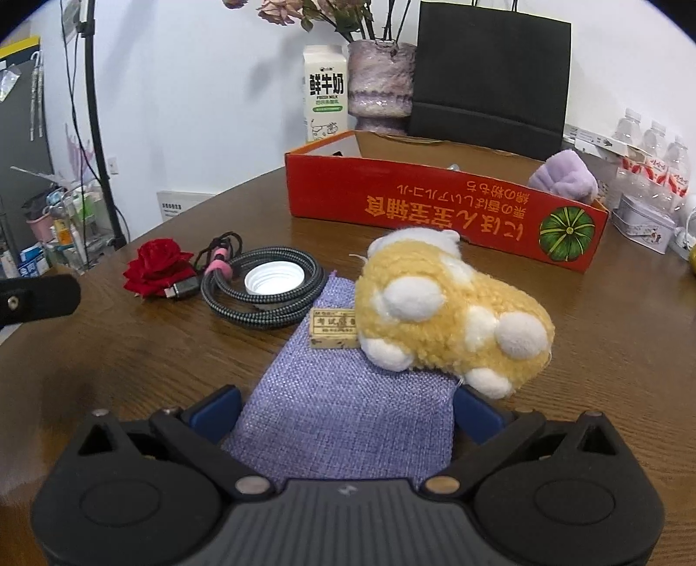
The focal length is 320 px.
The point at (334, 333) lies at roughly 0.171 m from the camera.
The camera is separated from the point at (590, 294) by 0.237 m.
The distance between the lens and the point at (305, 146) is 0.326 m.
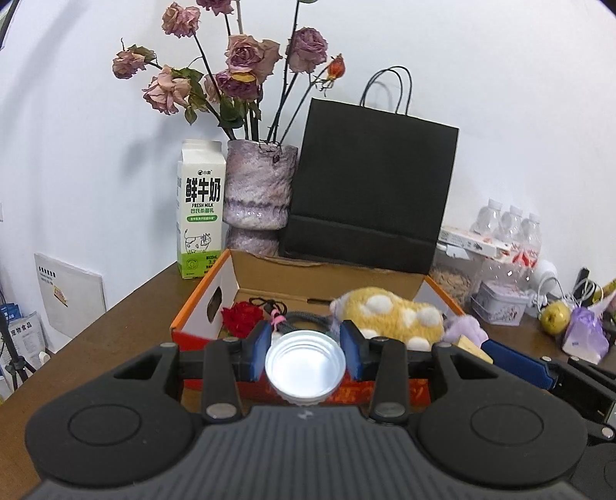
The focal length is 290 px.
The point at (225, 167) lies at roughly 0.436 m from the camera.
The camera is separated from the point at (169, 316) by 0.355 m.
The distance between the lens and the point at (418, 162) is 0.416 m.
